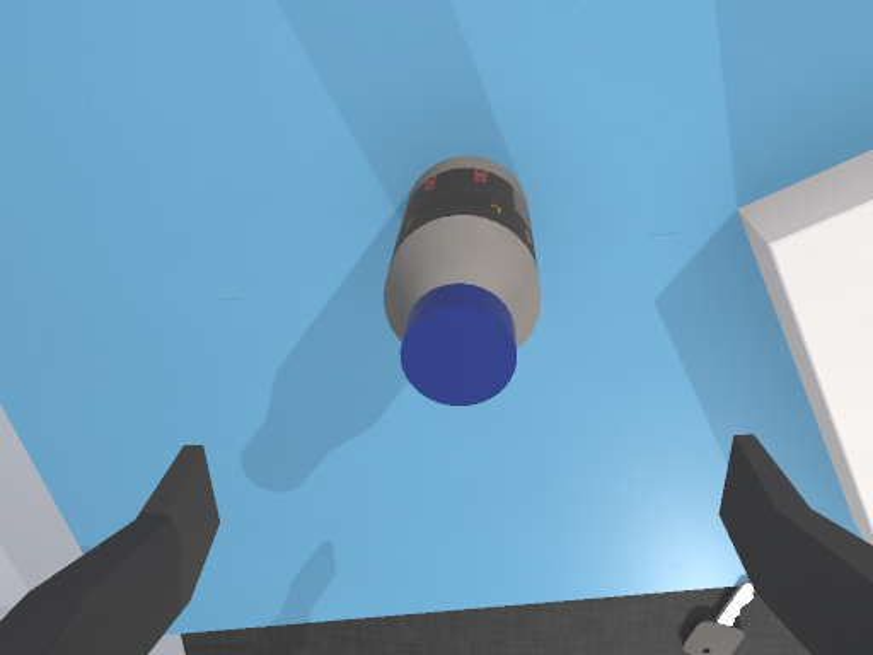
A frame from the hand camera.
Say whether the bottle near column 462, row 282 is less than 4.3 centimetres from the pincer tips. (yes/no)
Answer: No
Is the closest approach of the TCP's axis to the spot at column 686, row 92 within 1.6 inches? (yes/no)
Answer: No
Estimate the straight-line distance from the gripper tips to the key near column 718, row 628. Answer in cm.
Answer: The fingertips are 29 centimetres from the key near column 718, row 628.
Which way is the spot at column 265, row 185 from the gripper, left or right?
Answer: Going by the photo, left.
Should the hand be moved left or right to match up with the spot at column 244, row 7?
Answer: Hmm, left.
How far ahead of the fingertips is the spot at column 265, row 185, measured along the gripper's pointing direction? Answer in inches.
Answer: I'd say 6 inches.
